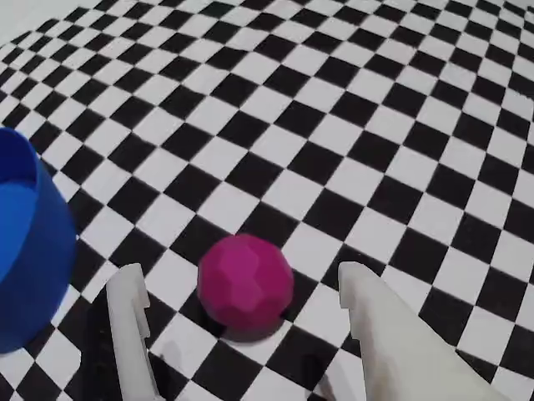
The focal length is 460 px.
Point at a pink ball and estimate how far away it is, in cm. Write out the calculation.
Position in the image: (247, 281)
Edge pixels: (202, 257), (286, 308)
Apparent size = √((286 − 202)² + (308 − 257)²) = 98 px
True size ≈ 3.3 cm
Distance from the camera = focal length × true size ÷ apparent size = 460 × 3.3 ÷ 98 = 15.5 cm
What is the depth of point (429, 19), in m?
0.28
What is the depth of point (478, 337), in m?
0.16
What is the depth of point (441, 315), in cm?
16.6
